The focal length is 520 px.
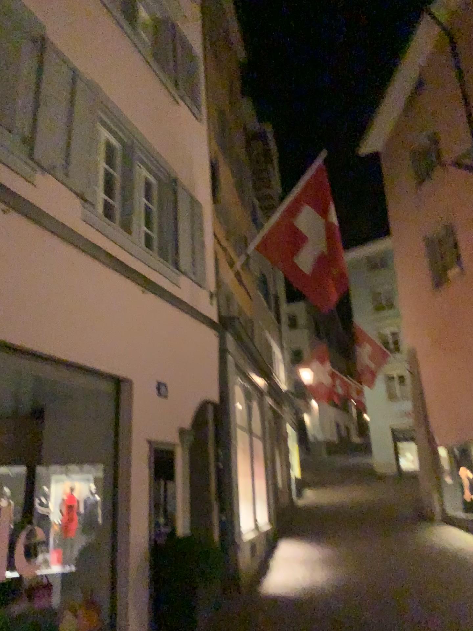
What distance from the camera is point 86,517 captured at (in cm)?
450

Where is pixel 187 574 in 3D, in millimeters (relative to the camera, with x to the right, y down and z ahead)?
(-418, 2298, 4539)

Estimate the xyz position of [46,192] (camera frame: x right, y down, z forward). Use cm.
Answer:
(-150, -93, 418)

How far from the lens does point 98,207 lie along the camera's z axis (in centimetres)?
484

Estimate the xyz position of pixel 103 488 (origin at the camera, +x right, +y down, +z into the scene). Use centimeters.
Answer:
(-118, 161, 470)

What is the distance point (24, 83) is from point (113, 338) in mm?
2202

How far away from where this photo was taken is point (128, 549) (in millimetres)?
4469

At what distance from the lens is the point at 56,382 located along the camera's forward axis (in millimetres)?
4277

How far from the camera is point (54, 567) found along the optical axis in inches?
156

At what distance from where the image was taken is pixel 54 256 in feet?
13.6

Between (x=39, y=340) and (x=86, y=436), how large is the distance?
119cm

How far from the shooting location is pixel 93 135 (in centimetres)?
489

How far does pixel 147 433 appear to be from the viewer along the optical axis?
493 centimetres

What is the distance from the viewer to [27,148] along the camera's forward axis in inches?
160
